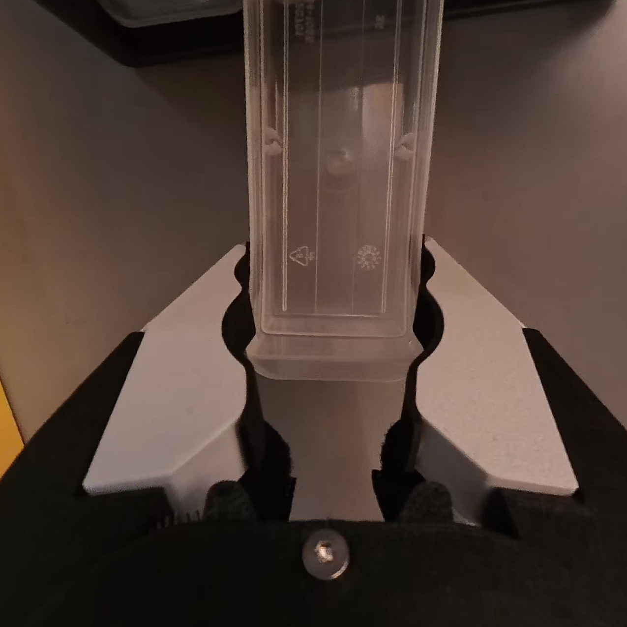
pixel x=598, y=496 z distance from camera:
60 mm.
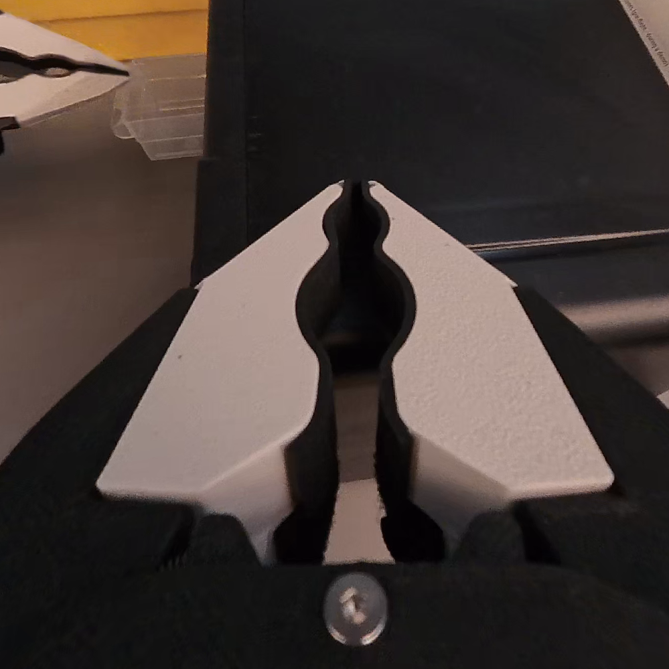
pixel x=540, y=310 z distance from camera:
90 mm.
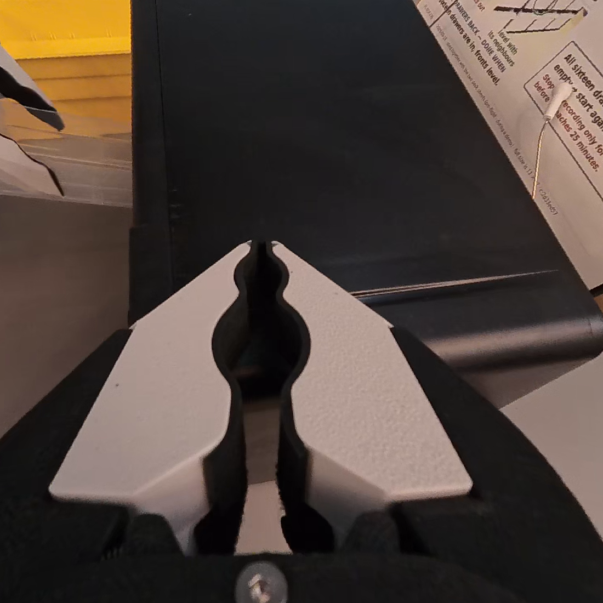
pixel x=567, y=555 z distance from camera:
61 mm.
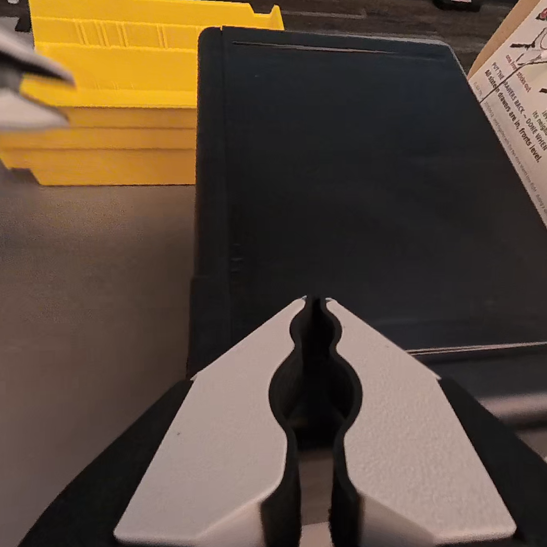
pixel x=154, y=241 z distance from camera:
466 mm.
